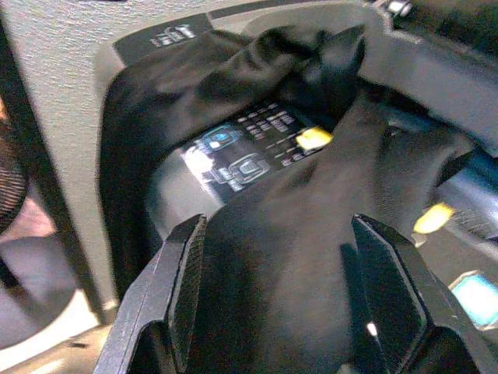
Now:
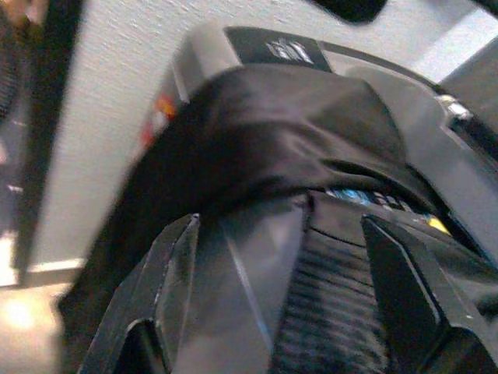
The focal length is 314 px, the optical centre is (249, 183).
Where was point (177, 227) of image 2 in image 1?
on the gripper
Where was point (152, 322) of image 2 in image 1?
on the gripper
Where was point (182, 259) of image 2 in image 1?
on the gripper
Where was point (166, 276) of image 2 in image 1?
on the gripper
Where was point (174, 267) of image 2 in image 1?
on the gripper
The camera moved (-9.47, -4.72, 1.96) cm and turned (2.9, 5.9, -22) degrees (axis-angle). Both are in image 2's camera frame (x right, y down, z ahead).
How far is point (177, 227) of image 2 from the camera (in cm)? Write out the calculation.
Match in image 1: it moves with the camera, so can't triangulate
Depth by eye ≈ 9.7 cm
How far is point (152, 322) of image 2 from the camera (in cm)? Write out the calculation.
Match in image 1: it moves with the camera, so can't triangulate
Depth by eye ≈ 6.6 cm
